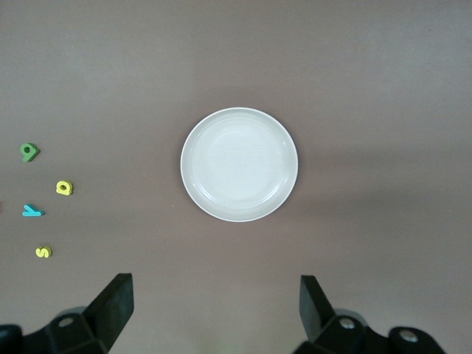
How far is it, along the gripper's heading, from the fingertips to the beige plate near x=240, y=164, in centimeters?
Around 34.5 cm.
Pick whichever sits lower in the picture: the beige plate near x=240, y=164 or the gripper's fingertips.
The gripper's fingertips.
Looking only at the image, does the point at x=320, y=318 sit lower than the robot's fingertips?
Yes.
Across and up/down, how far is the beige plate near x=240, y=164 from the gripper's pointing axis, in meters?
Right by 0.018 m; up by 0.044 m.
